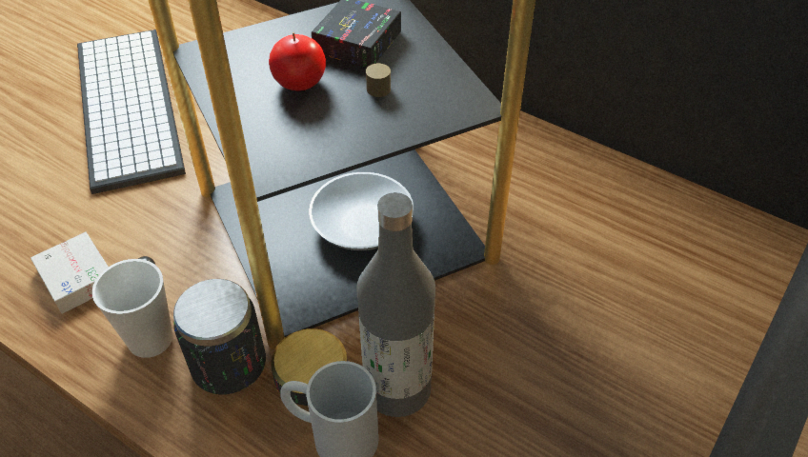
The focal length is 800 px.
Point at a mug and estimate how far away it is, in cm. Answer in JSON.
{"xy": [339, 401], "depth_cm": 86.2}
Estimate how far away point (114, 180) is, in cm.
111.0
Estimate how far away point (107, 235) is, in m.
1.06
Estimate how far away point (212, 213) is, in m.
1.09
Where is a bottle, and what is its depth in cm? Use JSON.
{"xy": [397, 313], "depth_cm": 74.0}
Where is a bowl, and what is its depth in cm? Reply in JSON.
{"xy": [352, 208], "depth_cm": 107.7}
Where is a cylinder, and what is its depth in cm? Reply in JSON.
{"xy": [378, 80], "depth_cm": 85.3}
